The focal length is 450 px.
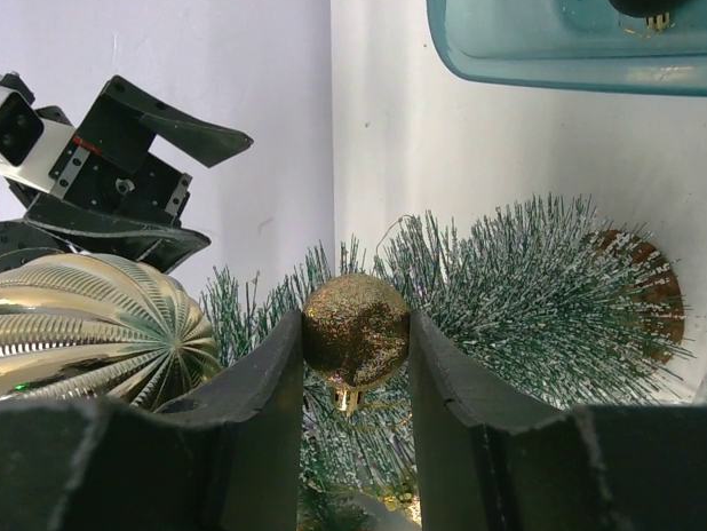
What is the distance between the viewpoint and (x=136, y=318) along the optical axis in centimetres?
11.6

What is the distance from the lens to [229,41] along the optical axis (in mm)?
725

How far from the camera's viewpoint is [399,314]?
13.9 cm

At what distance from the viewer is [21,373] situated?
10.2 centimetres

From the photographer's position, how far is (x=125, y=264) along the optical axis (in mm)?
132

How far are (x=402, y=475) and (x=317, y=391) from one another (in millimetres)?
61

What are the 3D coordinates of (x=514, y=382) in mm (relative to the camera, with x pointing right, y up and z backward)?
(77, -56, -212)

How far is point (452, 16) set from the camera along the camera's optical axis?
30.3 cm

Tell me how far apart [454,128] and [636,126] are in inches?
7.70

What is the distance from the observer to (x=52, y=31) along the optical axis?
64.3cm

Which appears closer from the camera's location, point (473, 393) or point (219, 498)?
point (219, 498)

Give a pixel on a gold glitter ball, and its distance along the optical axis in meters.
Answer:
[356, 324], 0.133 meters

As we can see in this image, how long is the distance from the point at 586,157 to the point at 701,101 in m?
0.074

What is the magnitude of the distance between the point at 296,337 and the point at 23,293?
69 mm

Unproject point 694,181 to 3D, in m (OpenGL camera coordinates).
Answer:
(0.183, 0.045, -0.233)

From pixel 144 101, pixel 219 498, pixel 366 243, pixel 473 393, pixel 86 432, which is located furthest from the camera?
pixel 366 243

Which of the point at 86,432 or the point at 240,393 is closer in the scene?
the point at 86,432

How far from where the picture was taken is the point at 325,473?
0.194 m
